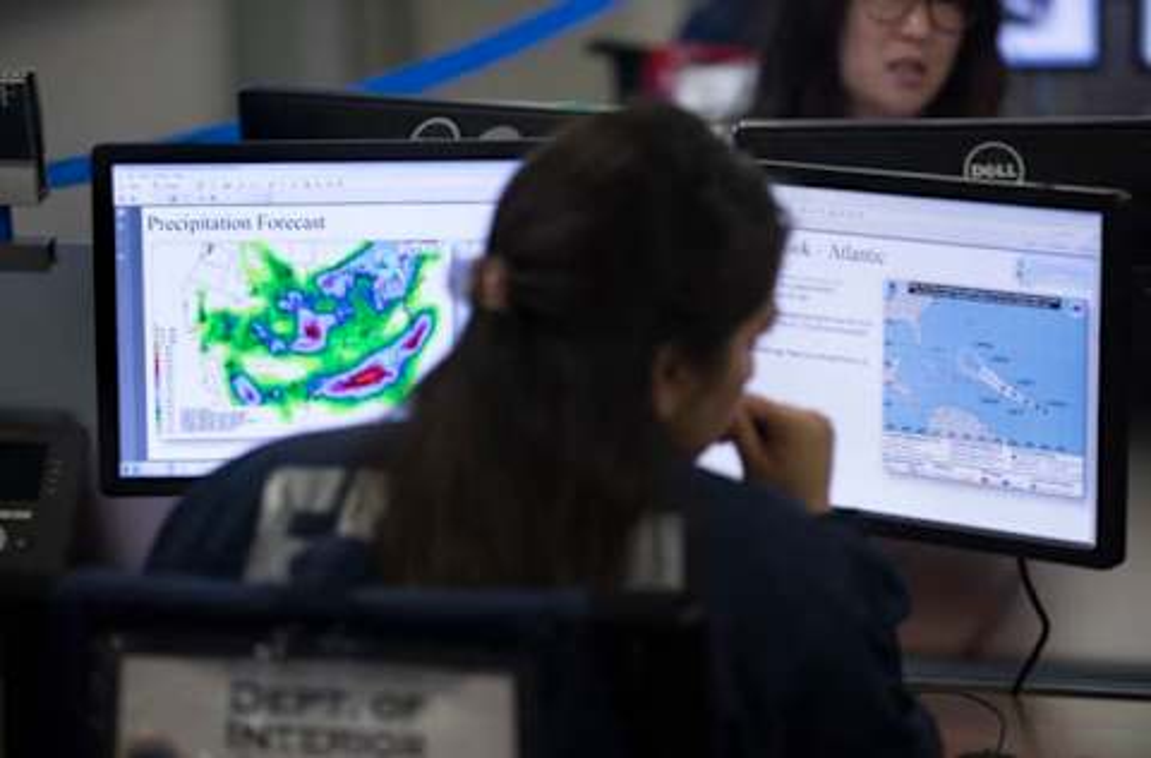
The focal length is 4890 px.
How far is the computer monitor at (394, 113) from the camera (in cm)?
462.9
